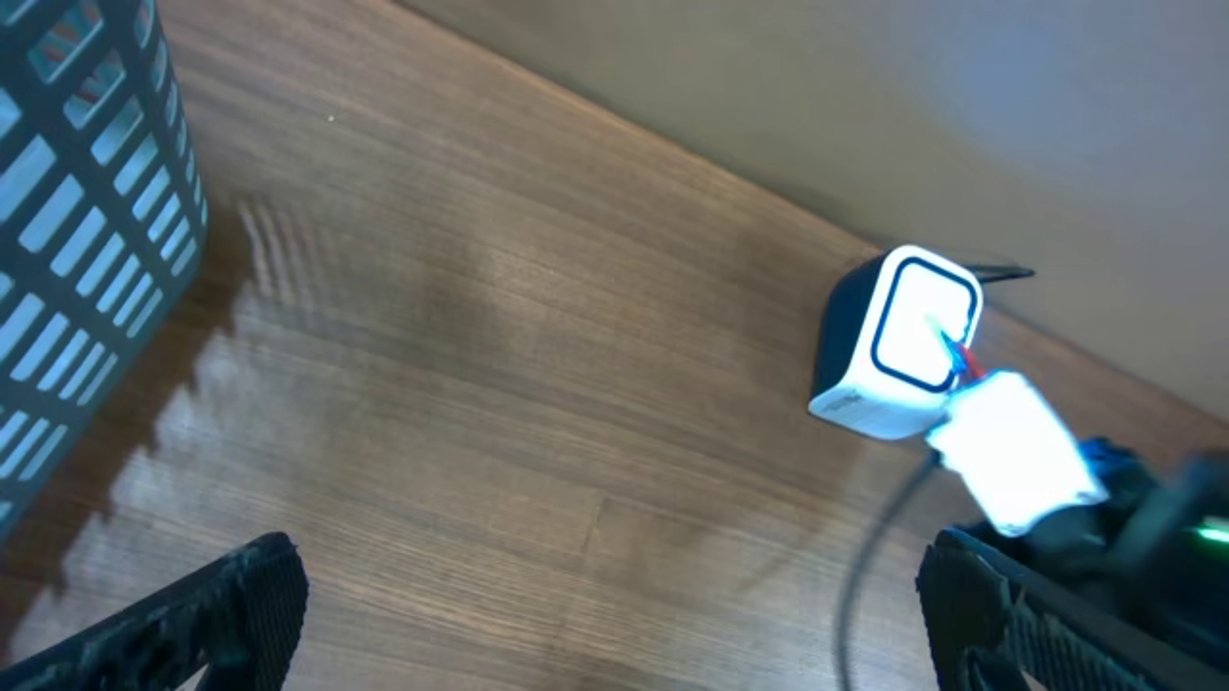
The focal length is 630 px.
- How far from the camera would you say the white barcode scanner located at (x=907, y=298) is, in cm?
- 42.7cm.
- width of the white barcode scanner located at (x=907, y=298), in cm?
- 9.4cm.
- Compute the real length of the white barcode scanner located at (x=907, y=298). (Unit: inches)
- 5.4in.
